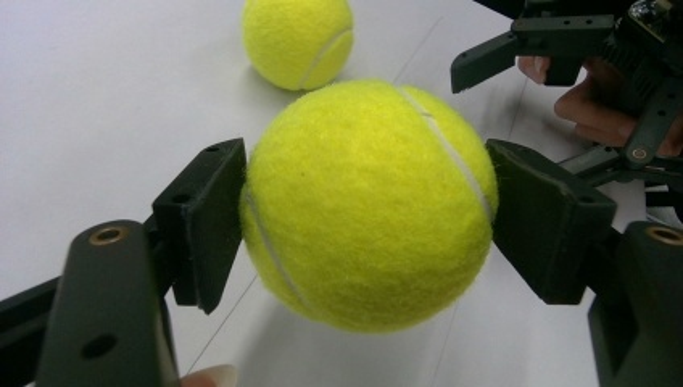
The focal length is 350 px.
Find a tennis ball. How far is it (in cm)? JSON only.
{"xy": [368, 205], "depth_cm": 7.4}
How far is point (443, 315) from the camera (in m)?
0.174
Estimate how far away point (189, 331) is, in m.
0.143
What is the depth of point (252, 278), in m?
0.161
